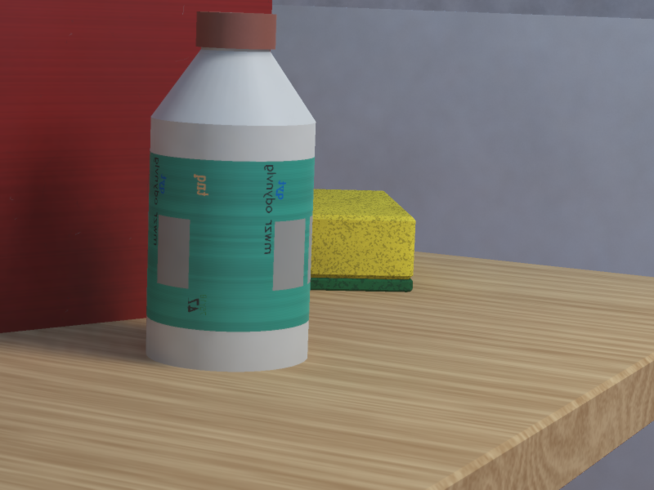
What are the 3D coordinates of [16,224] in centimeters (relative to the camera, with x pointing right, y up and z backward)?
(-12.4, 0.8, -66.5)

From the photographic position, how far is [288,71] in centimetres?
123.3

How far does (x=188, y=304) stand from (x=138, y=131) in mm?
112

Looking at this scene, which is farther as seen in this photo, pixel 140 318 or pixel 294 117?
pixel 140 318

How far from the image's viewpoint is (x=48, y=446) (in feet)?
1.648

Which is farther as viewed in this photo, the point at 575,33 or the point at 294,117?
the point at 575,33

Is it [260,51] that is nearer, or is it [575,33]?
[260,51]

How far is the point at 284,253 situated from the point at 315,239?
0.175 m

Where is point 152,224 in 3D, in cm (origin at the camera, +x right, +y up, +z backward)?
(-6.5, 0.8, -62.3)

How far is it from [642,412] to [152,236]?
0.679 feet

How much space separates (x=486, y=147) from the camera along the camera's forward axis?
1.169 m

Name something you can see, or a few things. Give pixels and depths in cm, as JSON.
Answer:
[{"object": "bottle", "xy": [230, 207], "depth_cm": 60.3}]

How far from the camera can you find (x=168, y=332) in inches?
24.33

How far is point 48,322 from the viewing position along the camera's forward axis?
26.77 inches

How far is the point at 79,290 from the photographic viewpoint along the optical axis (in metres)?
0.687

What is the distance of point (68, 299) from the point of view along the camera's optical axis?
68.4 centimetres

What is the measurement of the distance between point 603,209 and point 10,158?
1.871 feet

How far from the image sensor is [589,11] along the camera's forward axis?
3.172 m
